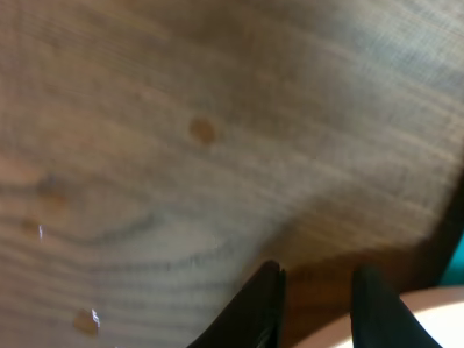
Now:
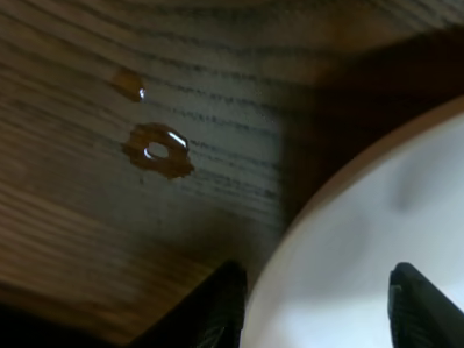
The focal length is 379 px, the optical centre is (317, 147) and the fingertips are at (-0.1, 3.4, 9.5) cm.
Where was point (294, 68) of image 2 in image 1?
[217, 296]
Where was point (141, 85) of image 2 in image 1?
[97, 323]
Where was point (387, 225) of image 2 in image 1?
out of view
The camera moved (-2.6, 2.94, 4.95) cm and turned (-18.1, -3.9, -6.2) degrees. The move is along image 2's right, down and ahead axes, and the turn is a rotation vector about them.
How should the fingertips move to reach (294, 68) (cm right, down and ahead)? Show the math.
Same point in image 1: (217, 296)
Lens distortion: small
Corrected for the turn = (217, 296) rotated by (18.1, 3.9, 6.2) degrees = (242, 159)
Shift in y = 159 - 68 = 91 px
Pixels from centre = 159 - 147 = 12 px
Depth = (focal length * move down - pixels from centre * move ahead) / shift = (379 * 2.94 - 12 * 4.95) / 91 = (1114.26 - 59.4) / 91 = 1054.86 / 91 = 11.6 cm
Right of the camera = (x - centre x) * depth / focal length = (294 - 317) * 11.6 / 379 = -0.7 cm
Down from the camera = (y - centre y) * depth / focal length = (68 - 147) * 11.6 / 379 = -2.4 cm
Offset = (right, down, depth) - fingertips = (-0.7, -2.4, 11.6) - (-0.1, 3.4, 9.5) = (-0.6, -5.8, 2.1) cm
Between the fingers? no
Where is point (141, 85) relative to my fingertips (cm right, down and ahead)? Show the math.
Same point in image 1: (97, 323)
Lens distortion: small
Corrected for the turn = (97, 323) rotated by (18.1, 3.9, 6.2) degrees = (136, 169)
Shift in y = 169 - 85 = 84 px
Pixels from centre = 169 - 147 = 22 px
Depth = (focal length * move down - pixels from centre * move ahead) / shift = (379 * 2.94 - 22 * 4.95) / 84 = (1114.26 - 108.9) / 84 = 1005.36 / 84 = 12.0 cm
Right of the camera = (x - centre x) * depth / focal length = (141 - 317) * 12.0 / 379 = -5.6 cm
Down from the camera = (y - centre y) * depth / focal length = (85 - 147) * 12.0 / 379 = -2.0 cm
Offset = (right, down, depth) - fingertips = (-5.6, -2.0, 12.0) - (-0.1, 3.4, 9.5) = (-5.5, -5.4, 2.5) cm
Between the fingers? no
